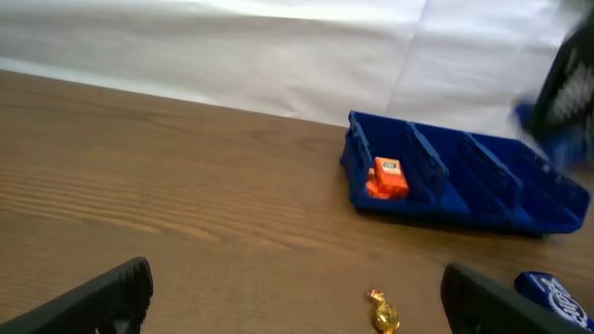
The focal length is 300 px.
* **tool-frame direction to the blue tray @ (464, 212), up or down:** Down
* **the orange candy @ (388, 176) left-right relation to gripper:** Right
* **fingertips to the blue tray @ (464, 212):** 36.2 centimetres
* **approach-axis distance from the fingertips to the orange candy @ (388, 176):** 28.5 centimetres
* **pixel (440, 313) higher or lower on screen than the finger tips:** Lower
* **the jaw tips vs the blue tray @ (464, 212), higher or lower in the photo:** Lower
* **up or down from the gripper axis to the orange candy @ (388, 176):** Down
